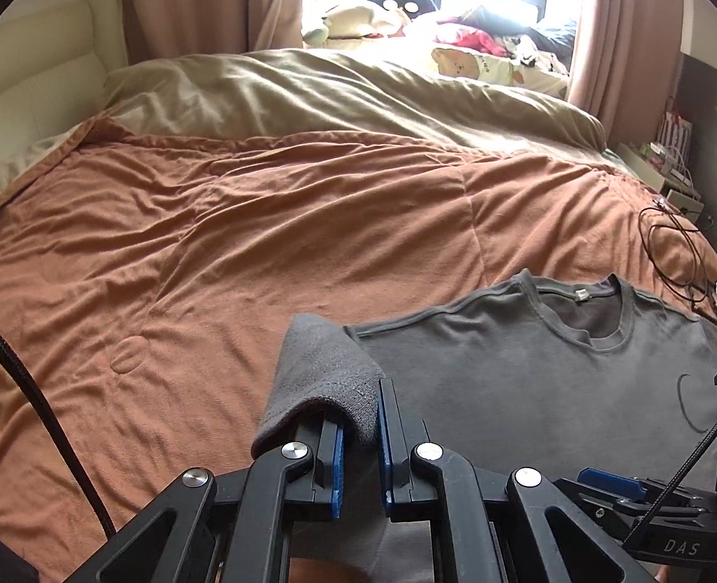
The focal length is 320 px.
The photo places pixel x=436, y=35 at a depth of 103.9 cm.
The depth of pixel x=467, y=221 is 40.1 cm.
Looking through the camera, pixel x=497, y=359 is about 27.7 cm away.
